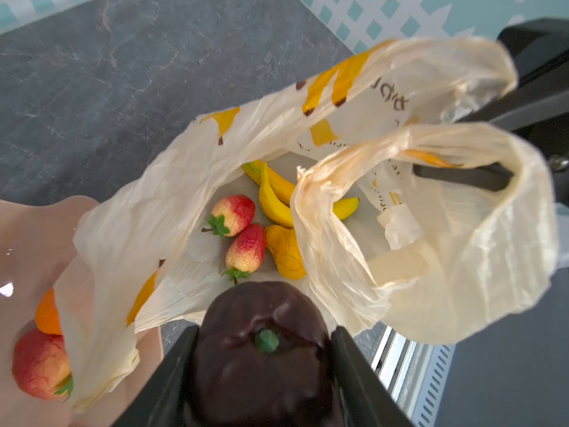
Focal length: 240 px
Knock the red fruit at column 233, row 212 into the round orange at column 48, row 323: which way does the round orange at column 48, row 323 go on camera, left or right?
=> Left.
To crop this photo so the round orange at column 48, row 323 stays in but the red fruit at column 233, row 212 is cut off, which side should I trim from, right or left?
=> Right.
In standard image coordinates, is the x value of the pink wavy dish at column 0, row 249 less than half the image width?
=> Yes.
